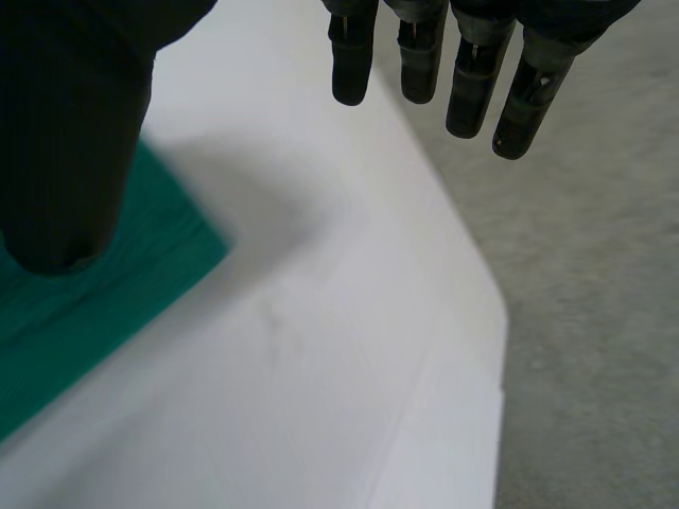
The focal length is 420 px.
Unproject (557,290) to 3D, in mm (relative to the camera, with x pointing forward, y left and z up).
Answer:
(547, -292, -51)

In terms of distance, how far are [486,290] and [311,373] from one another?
0.365m

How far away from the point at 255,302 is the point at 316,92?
0.734 feet

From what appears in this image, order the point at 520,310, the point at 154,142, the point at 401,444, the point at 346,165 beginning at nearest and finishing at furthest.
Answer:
the point at 154,142, the point at 401,444, the point at 346,165, the point at 520,310

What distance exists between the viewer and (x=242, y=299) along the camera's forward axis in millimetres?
209

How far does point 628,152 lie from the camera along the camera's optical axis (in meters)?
0.453

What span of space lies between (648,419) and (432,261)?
0.430 meters

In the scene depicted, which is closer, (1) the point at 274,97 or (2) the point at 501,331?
(1) the point at 274,97

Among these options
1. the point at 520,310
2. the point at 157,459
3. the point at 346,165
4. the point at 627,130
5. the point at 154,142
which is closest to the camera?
the point at 157,459

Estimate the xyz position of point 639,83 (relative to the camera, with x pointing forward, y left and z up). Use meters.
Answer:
(0.425, -0.311, 0.172)

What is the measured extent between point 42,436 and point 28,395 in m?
0.014

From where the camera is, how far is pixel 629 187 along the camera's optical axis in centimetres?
46.6

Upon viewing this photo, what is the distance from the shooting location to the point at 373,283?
12.30 inches

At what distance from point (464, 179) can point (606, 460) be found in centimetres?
48.4

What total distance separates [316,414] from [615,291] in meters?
0.470

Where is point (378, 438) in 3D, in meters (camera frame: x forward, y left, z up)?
(0.250, -0.025, -0.112)

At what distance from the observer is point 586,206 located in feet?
1.614

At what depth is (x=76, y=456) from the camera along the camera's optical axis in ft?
0.436

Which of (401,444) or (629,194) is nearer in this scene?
(401,444)

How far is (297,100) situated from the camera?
0.332 meters

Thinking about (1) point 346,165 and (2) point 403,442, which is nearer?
(2) point 403,442

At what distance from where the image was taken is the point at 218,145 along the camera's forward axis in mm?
238

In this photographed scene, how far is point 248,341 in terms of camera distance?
0.202 meters
